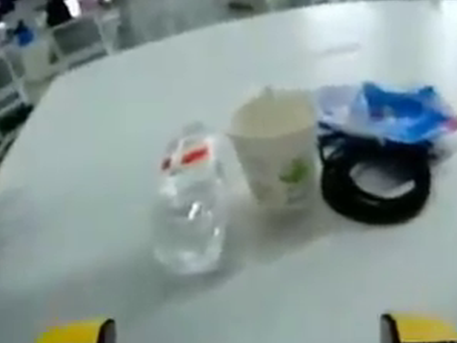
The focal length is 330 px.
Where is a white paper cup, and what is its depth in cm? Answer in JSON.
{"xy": [276, 183], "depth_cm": 24.4}
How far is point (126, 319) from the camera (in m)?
0.21
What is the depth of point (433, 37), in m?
0.64
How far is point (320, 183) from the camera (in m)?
0.29
